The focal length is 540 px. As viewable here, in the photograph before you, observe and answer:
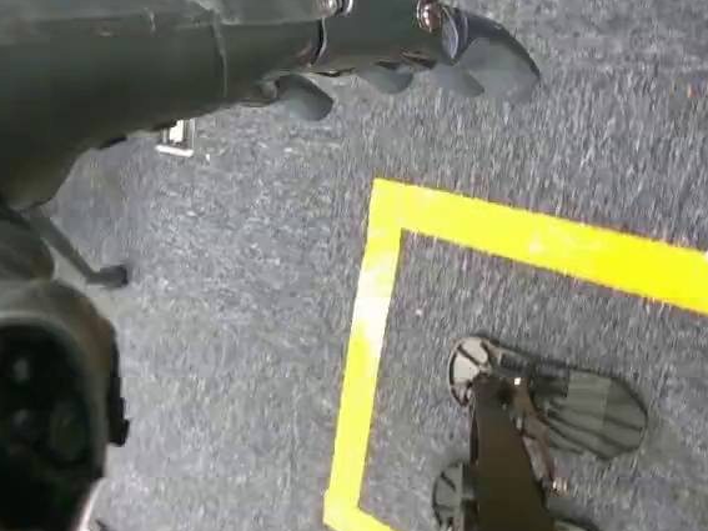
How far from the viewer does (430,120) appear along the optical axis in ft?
2.423

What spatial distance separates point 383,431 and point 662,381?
437mm

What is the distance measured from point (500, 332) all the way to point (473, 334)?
1.60 inches

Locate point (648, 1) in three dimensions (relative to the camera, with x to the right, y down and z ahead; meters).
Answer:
(0.310, -0.277, 0.540)

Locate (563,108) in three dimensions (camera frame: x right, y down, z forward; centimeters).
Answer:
(24.6, -18.5, 61.6)

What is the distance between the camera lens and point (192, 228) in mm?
1154

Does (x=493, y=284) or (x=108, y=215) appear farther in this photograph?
(x=108, y=215)

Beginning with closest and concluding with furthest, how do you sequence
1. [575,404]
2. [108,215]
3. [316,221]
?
1. [575,404]
2. [316,221]
3. [108,215]

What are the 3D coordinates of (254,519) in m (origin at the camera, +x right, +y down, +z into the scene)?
(-0.204, 0.524, 1.142)

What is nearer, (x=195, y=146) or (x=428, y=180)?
(x=428, y=180)

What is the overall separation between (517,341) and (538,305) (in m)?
0.057

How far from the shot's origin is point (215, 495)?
1222 millimetres

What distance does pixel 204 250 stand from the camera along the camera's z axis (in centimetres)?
113.8

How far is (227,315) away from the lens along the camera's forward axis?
1.110 meters

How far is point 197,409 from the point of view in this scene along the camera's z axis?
1.225 meters

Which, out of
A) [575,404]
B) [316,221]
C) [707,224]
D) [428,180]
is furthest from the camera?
[316,221]

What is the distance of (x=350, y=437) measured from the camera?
0.925 meters

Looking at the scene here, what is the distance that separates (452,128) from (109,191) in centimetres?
97.1

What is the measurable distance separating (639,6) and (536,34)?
0.117m

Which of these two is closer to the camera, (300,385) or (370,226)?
(370,226)

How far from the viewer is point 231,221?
41.89 inches

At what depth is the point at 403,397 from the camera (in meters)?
0.832

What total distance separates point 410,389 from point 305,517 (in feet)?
1.314
